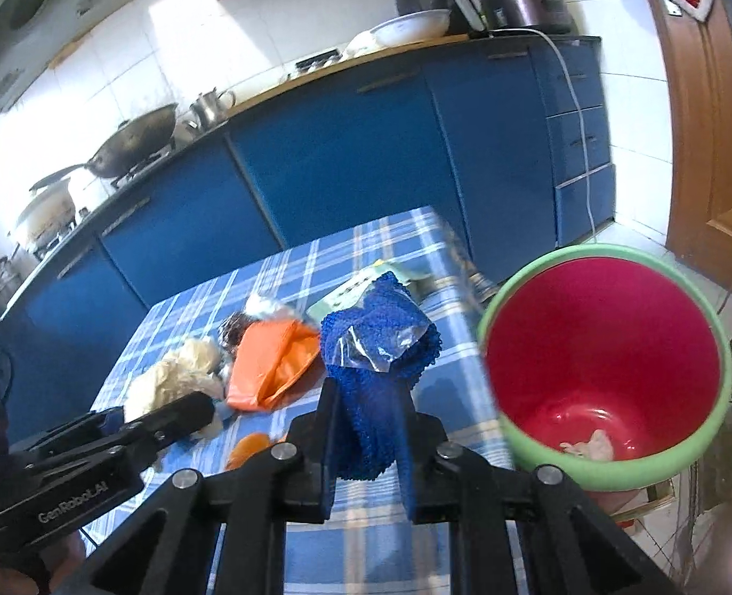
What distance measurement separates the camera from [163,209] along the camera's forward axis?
591mm

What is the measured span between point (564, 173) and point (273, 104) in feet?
2.960

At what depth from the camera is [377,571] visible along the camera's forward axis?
0.414 ft

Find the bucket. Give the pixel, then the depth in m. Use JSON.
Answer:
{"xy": [603, 477], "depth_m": 0.128}

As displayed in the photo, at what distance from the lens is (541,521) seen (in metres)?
0.051

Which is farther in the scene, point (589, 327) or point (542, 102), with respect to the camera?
point (542, 102)

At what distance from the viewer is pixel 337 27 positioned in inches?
34.65

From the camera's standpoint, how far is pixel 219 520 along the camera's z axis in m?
0.060

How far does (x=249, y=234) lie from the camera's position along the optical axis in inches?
27.12

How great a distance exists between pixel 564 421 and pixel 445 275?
0.915 ft

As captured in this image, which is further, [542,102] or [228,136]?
[542,102]

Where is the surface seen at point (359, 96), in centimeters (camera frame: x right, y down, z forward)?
(-1.3, -43.3, 61.2)

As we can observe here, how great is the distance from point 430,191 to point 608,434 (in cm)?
66.0

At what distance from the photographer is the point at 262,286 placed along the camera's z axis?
1.411 ft

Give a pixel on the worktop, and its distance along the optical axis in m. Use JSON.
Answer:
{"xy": [369, 565], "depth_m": 0.130}

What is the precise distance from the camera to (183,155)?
0.554m

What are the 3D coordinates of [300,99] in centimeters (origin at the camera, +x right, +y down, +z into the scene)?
(-13.4, -40.9, 57.7)

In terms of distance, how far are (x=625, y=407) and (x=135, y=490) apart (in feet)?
1.621

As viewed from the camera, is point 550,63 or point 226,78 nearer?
point 550,63

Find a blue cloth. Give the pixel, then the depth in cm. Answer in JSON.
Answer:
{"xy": [377, 373], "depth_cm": 10.7}
